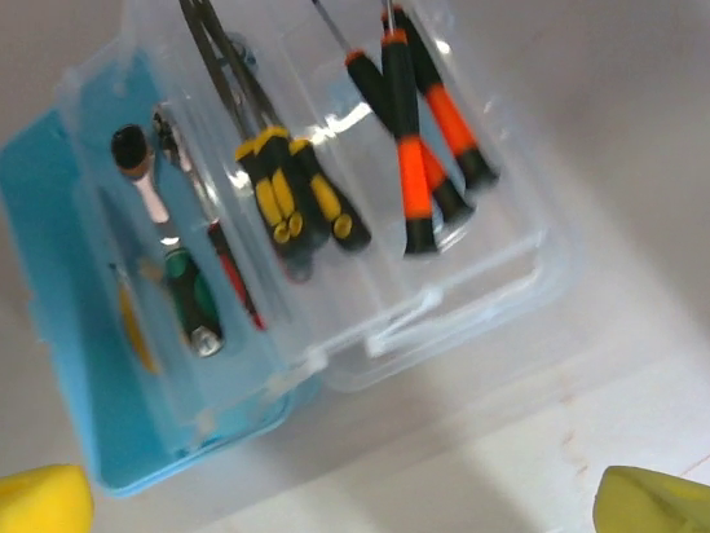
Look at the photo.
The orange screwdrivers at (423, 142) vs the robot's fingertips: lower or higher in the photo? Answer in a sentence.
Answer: In the photo, the orange screwdrivers at (423, 142) appears higher than the robot's fingertips.
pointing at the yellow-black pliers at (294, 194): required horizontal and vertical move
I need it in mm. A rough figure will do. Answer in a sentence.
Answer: Translate 22 millimetres left and 17 millimetres up.
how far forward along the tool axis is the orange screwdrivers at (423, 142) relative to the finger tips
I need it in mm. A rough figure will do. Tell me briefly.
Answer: Still 162 millimetres.
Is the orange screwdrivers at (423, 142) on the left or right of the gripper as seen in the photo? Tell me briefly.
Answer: Right for the orange screwdrivers at (423, 142).
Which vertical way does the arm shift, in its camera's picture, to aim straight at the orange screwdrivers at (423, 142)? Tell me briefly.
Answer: Up, as the camera sees it.
